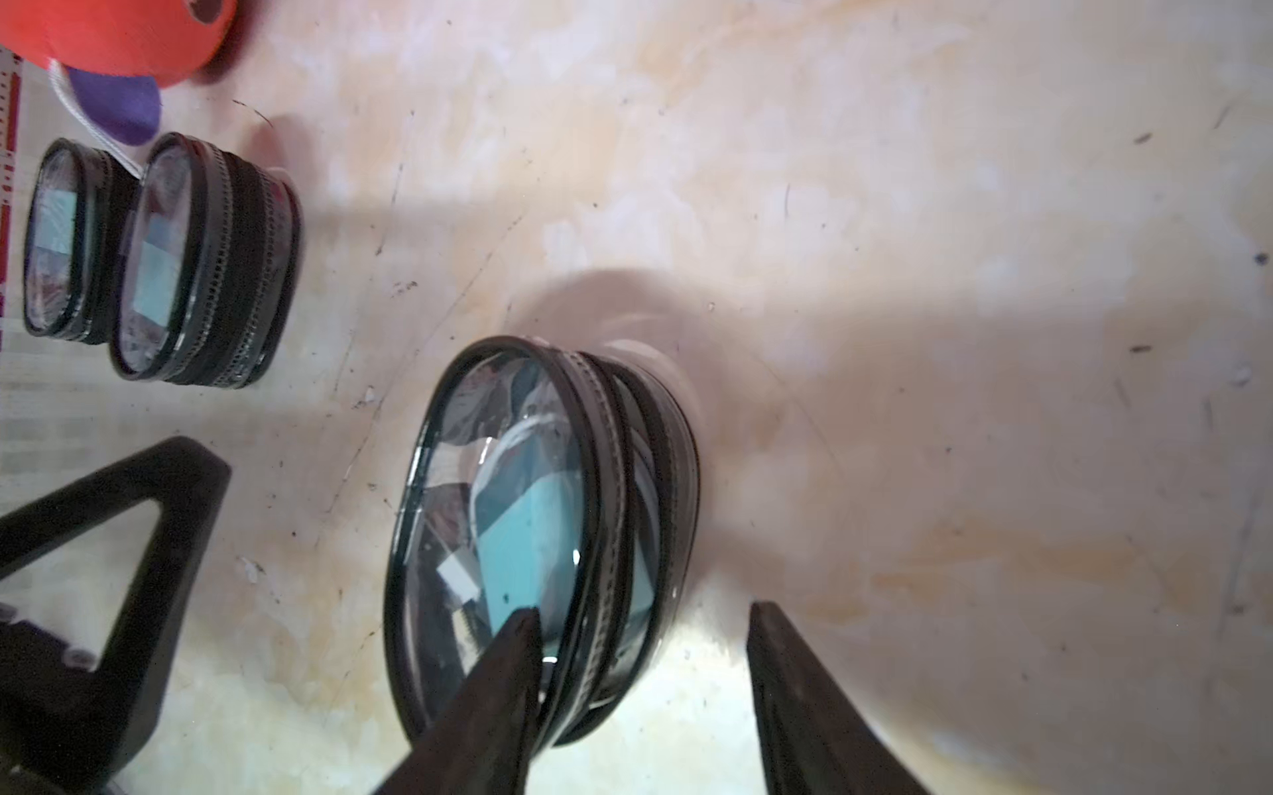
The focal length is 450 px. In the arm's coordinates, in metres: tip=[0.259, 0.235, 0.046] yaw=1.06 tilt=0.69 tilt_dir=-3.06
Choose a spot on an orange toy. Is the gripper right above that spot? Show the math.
Orange toy: pixel (156, 40)
Going straight down, the gripper lands at: (659, 628)
Offset right in the image ≈ -0.237 m
Offset up in the image ≈ 0.206 m
Image right, in the arm's axes = (cos(yaw), sin(yaw)) = (cos(1.06), sin(1.06)) = (0.489, 0.872)
Image up, in the arm's axes = (-sin(yaw), cos(yaw)) = (-0.872, 0.489)
Move = offset right * image right + offset up * image up = -0.237 * (0.489, 0.872) + 0.206 * (-0.872, 0.489) = (-0.296, -0.106) m
Target = tip + move = (0.259, 0.235) + (-0.296, -0.106) = (-0.037, 0.129) m
Length of the move = sqrt((-0.296)^2 + (-0.106)^2) = 0.314 m
Lined up (within 0.02 m)? 0.314 >= 0.02, so no
